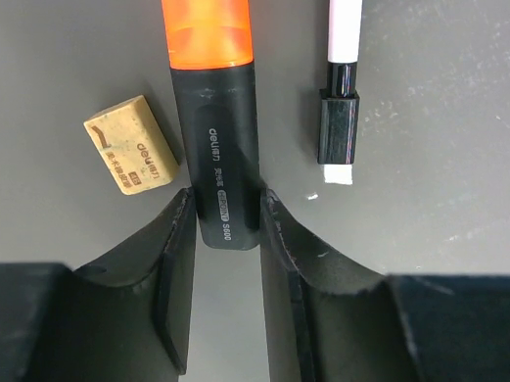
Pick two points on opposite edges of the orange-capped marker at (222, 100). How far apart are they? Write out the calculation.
Physical size ~ 2.5 cm
Endpoints: (177, 105), (255, 97)
Size in pixels = sqrt((255 - 177)**2 + (105 - 97)**2) = 78 px
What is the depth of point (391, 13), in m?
0.116
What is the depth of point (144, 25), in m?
0.130
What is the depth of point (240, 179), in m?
0.133
